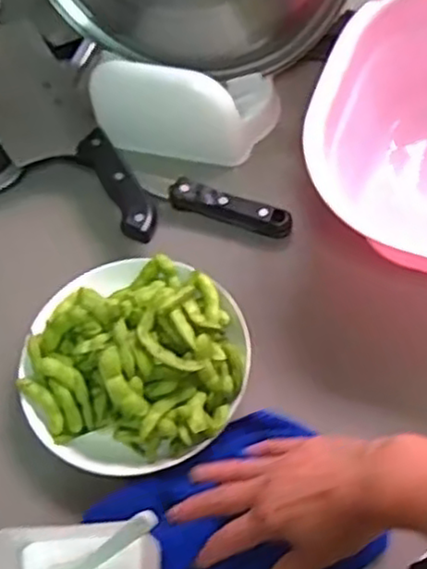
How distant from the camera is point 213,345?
1.683ft

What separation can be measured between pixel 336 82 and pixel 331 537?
0.34 m

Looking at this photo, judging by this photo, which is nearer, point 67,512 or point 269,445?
point 269,445

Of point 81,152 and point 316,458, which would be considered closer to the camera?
point 316,458

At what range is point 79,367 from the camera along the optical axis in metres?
0.53

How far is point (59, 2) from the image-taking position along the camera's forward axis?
26.24 inches

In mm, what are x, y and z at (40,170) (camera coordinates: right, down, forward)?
(-151, -97, 663)

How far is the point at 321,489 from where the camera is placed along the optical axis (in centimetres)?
40.4

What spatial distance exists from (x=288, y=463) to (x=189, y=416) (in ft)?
0.28

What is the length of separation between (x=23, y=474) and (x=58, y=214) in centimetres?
23.7

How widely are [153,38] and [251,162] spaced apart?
0.13 m

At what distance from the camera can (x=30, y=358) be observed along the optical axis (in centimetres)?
53.7

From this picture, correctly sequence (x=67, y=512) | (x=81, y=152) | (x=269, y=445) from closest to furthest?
(x=269, y=445), (x=67, y=512), (x=81, y=152)

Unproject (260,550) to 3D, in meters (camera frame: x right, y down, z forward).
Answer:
(0.031, 0.178, 0.435)

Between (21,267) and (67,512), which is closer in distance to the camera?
(67,512)

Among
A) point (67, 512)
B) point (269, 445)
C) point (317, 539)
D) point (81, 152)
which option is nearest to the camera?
point (317, 539)

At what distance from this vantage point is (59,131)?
648mm

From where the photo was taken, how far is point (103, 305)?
541mm

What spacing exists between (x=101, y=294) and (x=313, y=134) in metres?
0.21

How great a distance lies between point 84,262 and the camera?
0.65 meters

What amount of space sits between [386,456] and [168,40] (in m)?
0.44

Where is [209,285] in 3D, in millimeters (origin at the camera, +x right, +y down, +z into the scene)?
(-1, 3, 547)

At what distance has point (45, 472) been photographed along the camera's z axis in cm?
55.3
